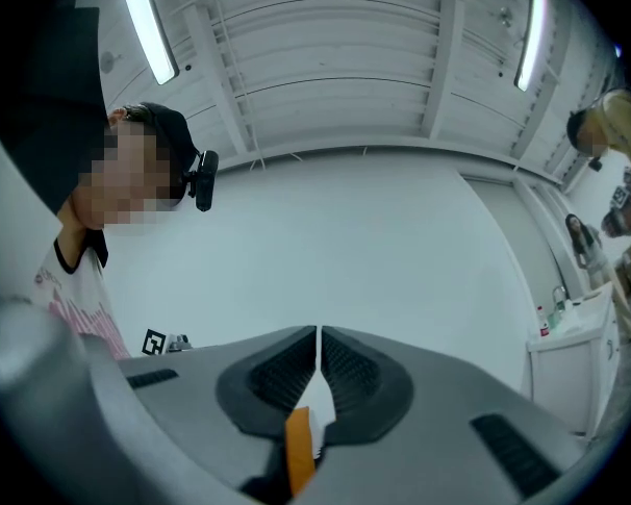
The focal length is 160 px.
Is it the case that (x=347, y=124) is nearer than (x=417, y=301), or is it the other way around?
(x=417, y=301)

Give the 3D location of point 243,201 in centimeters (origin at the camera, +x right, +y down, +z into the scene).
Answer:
(-57.7, -40.4, 116.0)

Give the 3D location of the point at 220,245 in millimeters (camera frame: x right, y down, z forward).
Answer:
(-646, -47, 979)

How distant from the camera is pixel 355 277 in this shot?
0.772 metres

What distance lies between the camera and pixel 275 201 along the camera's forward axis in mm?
1107

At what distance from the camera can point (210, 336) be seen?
2.271 ft

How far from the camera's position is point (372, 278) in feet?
2.489

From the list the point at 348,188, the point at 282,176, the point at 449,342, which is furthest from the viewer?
the point at 282,176

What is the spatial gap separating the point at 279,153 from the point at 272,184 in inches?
12.95

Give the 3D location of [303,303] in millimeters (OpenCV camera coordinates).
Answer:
(-58, 247, 741)

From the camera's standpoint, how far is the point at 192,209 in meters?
1.225

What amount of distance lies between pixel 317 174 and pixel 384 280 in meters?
0.963

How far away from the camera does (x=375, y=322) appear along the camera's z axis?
2.159 ft

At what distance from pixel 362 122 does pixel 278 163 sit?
34.50 inches

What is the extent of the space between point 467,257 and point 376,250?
585 millimetres

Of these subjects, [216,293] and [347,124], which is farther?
[347,124]

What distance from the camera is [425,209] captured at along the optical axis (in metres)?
0.916

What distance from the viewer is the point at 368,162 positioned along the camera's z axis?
121.3 cm

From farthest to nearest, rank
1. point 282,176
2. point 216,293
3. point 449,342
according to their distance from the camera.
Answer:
1. point 282,176
2. point 216,293
3. point 449,342

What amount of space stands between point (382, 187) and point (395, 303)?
81.5cm

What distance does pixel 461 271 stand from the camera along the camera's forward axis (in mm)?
691

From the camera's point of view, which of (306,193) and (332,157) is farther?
(332,157)

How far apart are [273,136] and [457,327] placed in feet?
6.339
